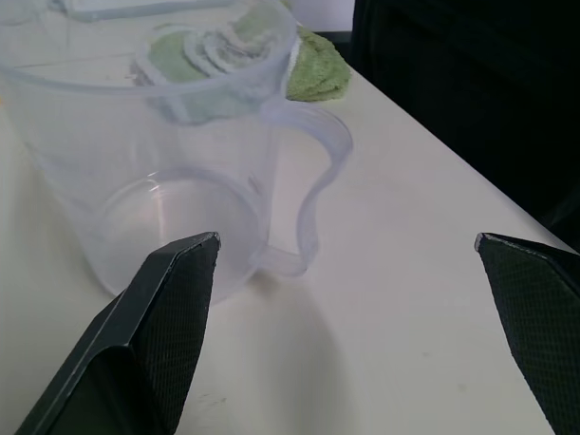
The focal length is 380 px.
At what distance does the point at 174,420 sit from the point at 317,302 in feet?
0.36

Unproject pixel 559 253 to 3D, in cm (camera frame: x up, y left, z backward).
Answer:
(-0.7, -5.4, -7.6)

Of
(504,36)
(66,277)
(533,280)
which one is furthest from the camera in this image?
(504,36)

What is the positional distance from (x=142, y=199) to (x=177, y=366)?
5.59 inches

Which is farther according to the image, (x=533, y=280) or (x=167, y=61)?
(x=167, y=61)

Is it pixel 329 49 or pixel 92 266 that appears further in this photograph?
pixel 329 49

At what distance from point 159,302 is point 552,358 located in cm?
7.2

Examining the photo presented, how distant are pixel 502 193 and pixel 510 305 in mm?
196

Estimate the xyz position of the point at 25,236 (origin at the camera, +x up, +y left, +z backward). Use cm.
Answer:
(-0.9, 12.2, -16.9)

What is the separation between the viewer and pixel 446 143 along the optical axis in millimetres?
311

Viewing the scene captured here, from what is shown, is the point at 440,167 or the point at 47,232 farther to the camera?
the point at 440,167

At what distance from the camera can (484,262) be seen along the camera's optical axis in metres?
0.10

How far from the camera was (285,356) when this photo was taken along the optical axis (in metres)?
0.15

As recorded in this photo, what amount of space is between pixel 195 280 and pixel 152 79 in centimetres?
21.1

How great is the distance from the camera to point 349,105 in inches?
11.82

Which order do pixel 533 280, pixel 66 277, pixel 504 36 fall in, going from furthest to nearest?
pixel 504 36, pixel 66 277, pixel 533 280

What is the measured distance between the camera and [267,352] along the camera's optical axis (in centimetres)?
15.1

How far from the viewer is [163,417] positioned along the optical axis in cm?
6.4

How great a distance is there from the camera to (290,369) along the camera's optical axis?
0.15 metres

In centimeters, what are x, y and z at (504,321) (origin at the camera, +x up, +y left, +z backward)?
(-2.4, -5.0, -8.8)

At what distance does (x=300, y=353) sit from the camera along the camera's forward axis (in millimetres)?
153

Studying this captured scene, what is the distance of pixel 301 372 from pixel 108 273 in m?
0.09

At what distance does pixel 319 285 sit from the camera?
0.18 metres
